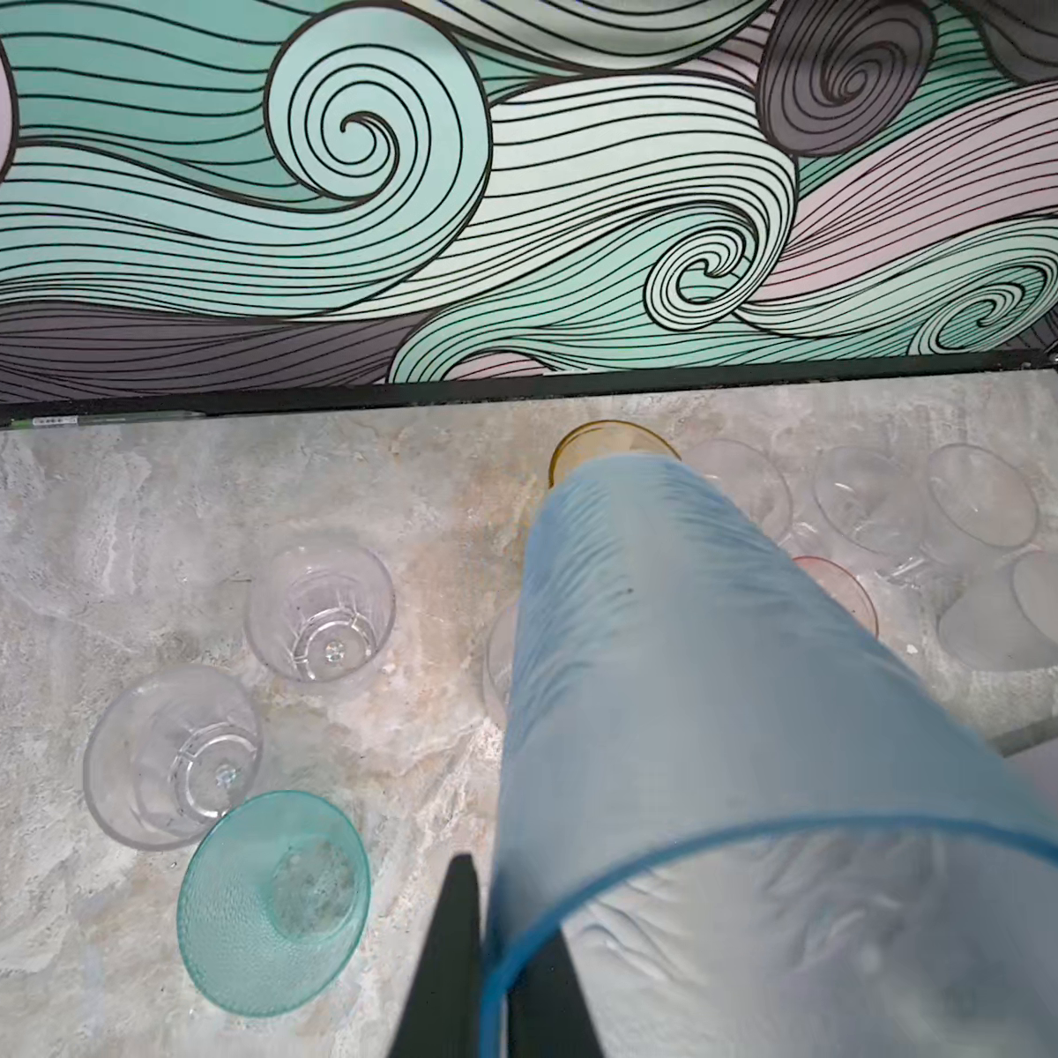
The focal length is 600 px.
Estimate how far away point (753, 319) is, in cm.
56.9
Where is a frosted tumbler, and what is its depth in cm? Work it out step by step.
Location: (1036, 614)
Edge pixels: (1012, 563), (1037, 668)
Size in the image = √((1037 − 1012)² + (668 − 563)²) = 108 px
True size ≈ 7.1 cm
Distance from the camera = focal length × true size ÷ size in the image = 600 × 7.1 ÷ 108 = 39.4 cm
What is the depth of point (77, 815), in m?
0.361
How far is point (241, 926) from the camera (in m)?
0.254
